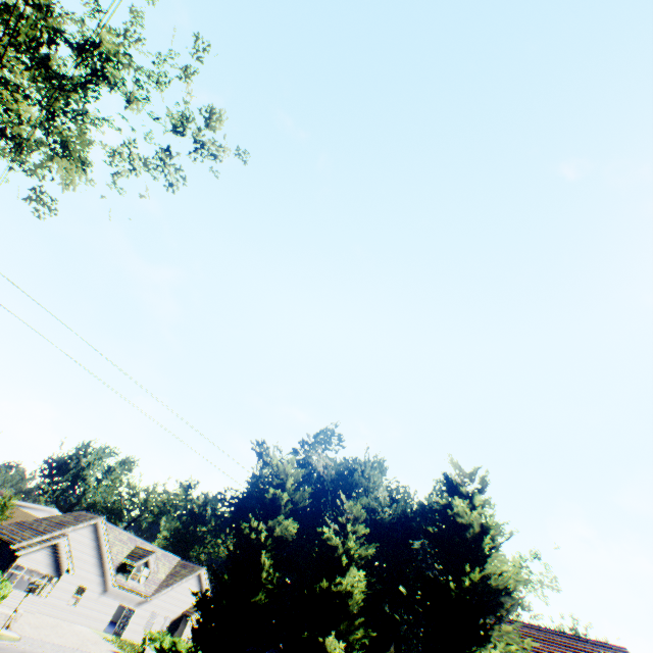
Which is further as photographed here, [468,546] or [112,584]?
[112,584]

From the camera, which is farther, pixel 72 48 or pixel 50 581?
pixel 50 581

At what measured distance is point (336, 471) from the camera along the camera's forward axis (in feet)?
60.3

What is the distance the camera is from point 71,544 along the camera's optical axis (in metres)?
31.2

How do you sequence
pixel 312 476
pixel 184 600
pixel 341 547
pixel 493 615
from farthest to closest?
pixel 184 600, pixel 312 476, pixel 341 547, pixel 493 615

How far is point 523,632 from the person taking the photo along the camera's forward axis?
13297 mm

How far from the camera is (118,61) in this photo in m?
11.5

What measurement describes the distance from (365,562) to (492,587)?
1128cm

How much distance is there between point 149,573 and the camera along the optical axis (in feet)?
119

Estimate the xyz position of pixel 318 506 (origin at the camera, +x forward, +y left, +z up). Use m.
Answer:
(17.61, 0.41, -9.71)

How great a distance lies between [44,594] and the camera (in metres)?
29.0

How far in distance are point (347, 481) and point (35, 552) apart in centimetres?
3031

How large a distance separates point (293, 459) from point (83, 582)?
104 feet

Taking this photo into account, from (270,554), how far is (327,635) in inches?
150

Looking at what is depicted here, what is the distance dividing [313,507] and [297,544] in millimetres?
2078

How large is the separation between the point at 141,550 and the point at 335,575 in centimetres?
3753

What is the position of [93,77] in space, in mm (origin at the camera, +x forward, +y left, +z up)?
(11930, 8519, 9115)

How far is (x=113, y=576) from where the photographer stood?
32969mm

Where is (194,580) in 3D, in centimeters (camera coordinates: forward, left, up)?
(3978, 1610, -3089)

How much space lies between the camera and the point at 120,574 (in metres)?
34.3

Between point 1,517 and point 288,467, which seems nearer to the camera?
point 288,467

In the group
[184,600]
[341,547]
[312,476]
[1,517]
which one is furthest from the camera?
[1,517]

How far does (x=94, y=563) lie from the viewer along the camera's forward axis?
106ft
